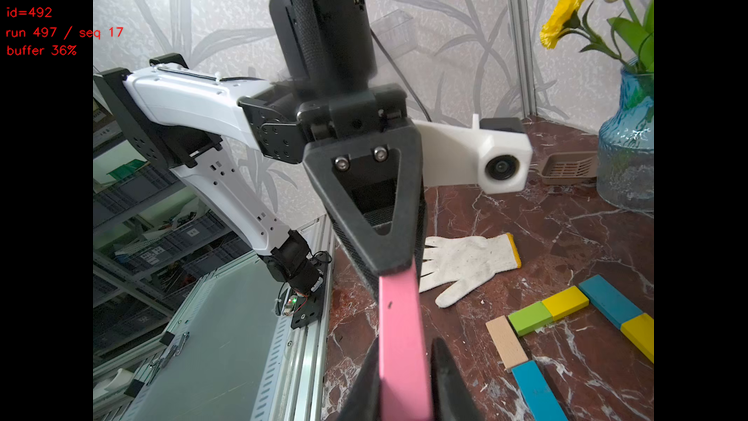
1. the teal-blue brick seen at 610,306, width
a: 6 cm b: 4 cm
b
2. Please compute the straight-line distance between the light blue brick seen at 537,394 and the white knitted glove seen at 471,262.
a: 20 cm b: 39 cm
a
